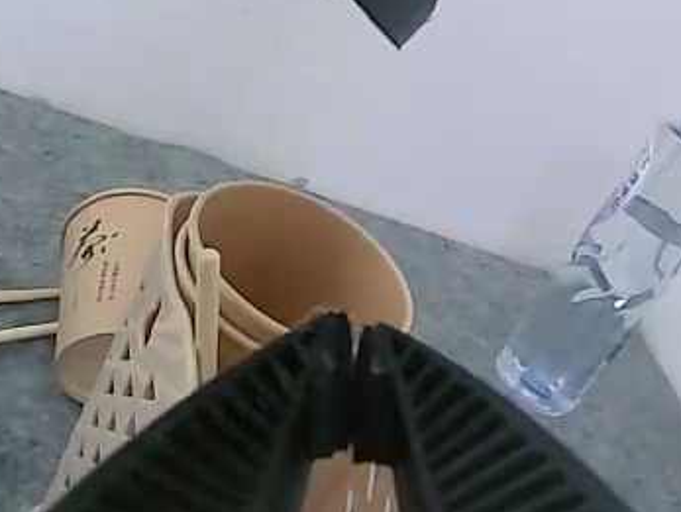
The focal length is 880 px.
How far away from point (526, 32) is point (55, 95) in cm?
33.5

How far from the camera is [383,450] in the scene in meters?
0.120

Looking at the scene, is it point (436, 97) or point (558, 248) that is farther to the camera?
point (558, 248)

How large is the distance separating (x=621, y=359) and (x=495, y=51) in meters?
0.269

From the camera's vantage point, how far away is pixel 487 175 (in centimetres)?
71.1

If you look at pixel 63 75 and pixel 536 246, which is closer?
pixel 63 75

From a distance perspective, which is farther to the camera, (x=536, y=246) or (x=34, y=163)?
(x=536, y=246)

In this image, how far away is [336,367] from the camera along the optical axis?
0.403ft

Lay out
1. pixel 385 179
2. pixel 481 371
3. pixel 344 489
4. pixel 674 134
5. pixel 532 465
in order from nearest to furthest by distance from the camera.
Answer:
pixel 532 465
pixel 344 489
pixel 674 134
pixel 481 371
pixel 385 179

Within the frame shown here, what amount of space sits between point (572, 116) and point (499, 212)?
4.03 inches

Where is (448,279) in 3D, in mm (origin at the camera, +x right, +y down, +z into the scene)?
(83, 18, 677)

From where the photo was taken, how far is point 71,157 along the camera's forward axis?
576mm

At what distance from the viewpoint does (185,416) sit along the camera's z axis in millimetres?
107

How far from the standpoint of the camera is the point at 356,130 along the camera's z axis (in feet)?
2.187

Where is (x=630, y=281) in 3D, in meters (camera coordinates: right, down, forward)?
(0.182, 0.017, 0.544)

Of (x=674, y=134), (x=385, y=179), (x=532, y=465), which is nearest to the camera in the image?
(x=532, y=465)

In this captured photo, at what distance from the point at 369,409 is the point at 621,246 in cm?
45.3

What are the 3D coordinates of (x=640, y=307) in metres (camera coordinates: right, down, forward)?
(0.191, 0.033, 0.554)

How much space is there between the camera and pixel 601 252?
0.549 meters

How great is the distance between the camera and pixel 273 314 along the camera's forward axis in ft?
1.043

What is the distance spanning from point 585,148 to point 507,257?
0.119 m

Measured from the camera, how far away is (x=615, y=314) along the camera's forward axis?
0.556 m

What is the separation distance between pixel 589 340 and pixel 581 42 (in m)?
0.235
